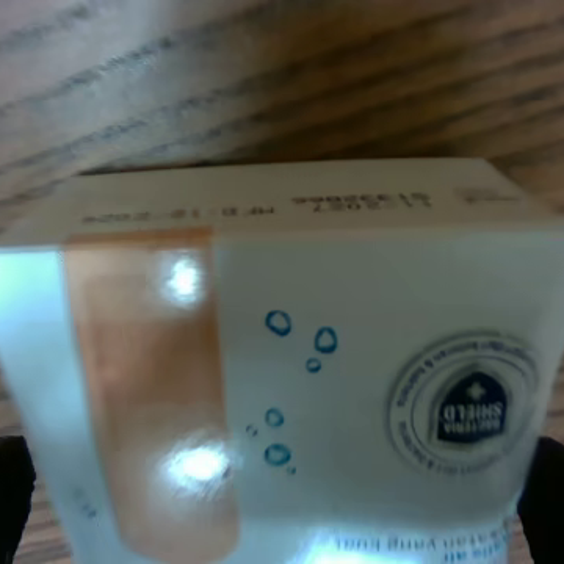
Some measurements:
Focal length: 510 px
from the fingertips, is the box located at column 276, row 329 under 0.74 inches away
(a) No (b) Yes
a
